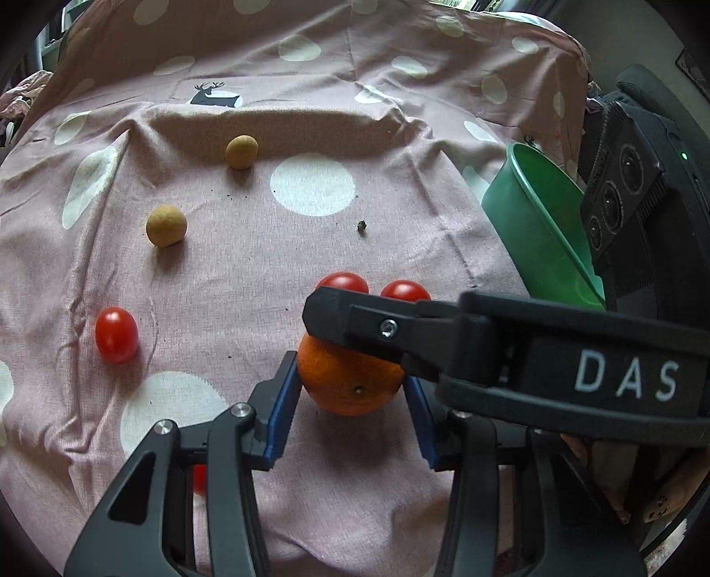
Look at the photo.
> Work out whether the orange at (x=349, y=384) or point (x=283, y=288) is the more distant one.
Point (x=283, y=288)
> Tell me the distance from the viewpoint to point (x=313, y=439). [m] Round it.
About 0.12 metres
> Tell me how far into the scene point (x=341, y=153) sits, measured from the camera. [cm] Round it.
About 22 centimetres
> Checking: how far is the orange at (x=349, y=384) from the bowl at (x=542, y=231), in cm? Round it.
About 15 centimetres
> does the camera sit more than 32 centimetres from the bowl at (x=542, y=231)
No
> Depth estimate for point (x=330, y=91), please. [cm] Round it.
About 27 centimetres
